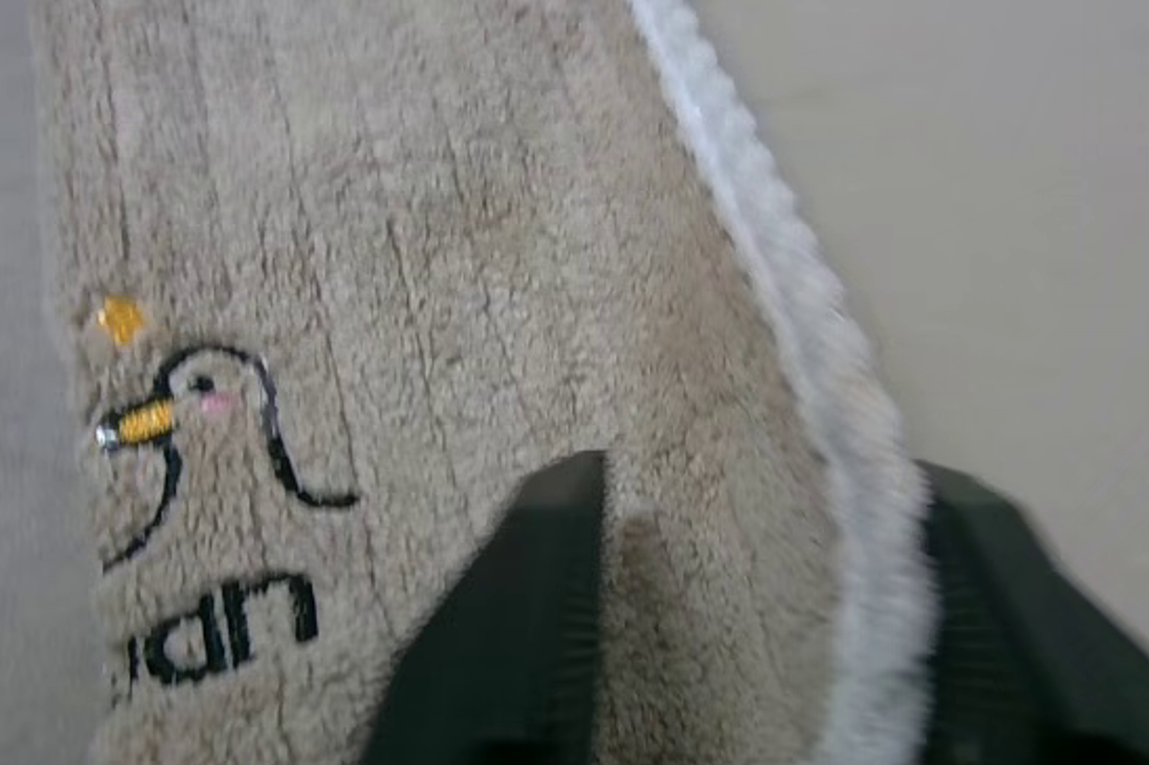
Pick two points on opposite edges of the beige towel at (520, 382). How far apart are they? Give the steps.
Actual size ≈ 9.9 cm
Endpoints: (79, 418), (867, 355)
Size in the image = sqrt((867 - 79)^2 + (418 - 355)^2) = 791 px
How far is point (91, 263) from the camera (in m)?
0.112
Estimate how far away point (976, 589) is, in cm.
6.9
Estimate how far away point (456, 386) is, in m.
0.108
